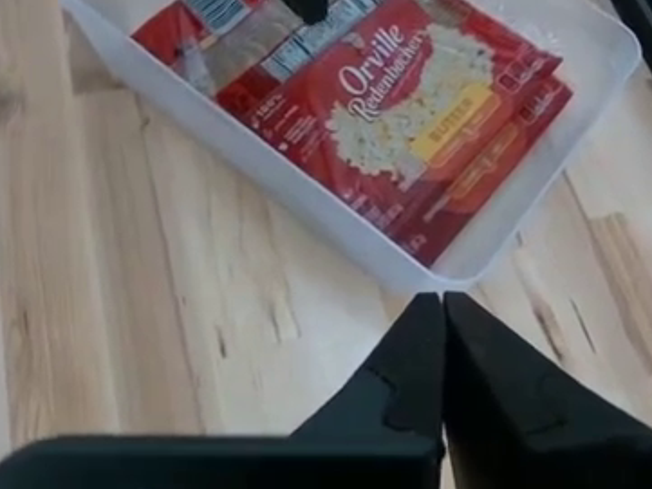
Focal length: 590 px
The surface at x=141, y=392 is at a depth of 27.8 centimetres.
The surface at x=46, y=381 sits 27.7 centimetres from the camera.
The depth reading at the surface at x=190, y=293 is 29.7 centimetres.
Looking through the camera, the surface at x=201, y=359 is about 28.5 centimetres away.
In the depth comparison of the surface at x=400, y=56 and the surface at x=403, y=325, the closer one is the surface at x=403, y=325.
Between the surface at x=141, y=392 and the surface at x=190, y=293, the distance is 5.1 centimetres.
